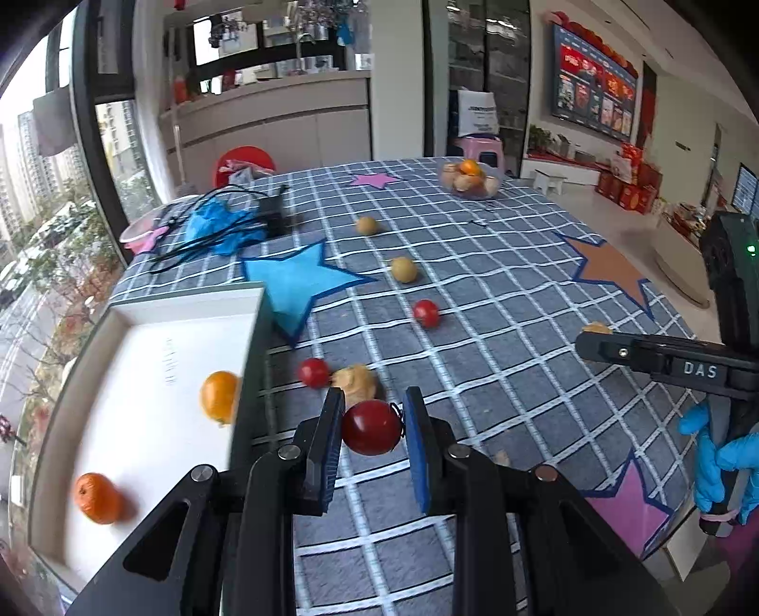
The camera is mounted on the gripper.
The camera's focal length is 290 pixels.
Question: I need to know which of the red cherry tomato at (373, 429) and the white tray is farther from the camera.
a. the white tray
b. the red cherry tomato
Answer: a

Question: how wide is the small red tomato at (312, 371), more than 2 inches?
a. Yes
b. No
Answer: b

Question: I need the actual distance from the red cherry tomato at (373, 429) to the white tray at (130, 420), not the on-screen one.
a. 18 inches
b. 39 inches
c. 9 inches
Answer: c

